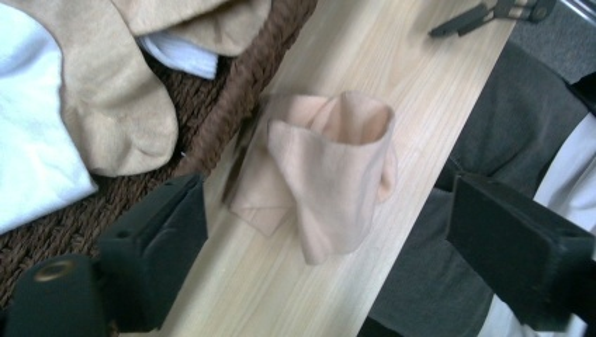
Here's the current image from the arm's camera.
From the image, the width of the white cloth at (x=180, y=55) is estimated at 2 centimeters.
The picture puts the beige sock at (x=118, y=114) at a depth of 19 centimeters.
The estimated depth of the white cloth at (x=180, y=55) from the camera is 19 centimeters.
